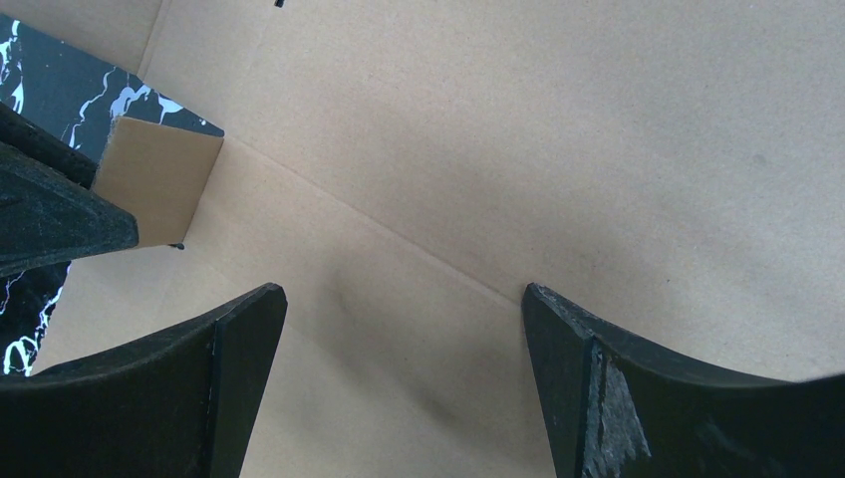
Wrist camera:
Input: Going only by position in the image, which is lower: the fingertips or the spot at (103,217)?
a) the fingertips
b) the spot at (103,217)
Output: a
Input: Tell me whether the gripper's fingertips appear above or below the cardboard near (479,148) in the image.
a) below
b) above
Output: a
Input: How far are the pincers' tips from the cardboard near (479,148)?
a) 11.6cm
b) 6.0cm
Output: b
